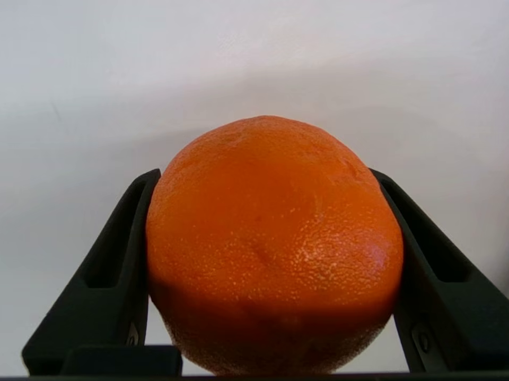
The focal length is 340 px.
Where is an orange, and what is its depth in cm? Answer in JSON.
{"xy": [274, 245], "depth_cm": 7.2}
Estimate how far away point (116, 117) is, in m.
0.165
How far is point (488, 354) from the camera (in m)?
0.061
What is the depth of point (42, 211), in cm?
18.0
